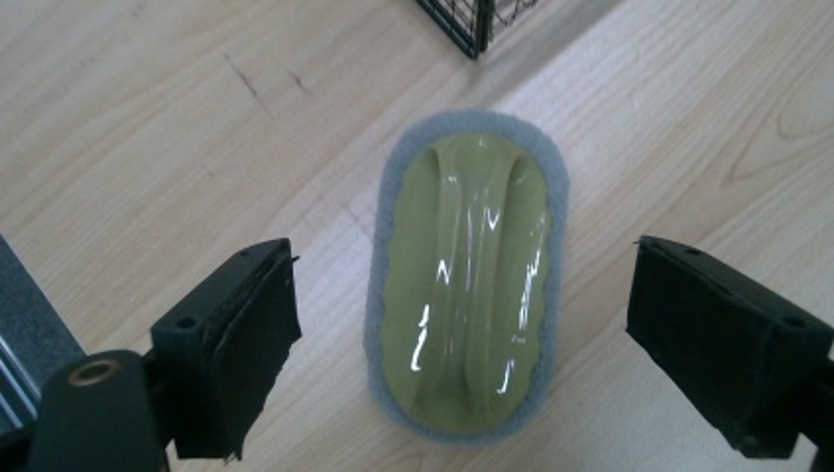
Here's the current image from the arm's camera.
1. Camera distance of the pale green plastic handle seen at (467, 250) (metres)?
0.157 m
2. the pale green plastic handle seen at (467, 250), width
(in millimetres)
59 mm
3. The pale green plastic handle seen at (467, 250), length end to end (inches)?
4.5 in
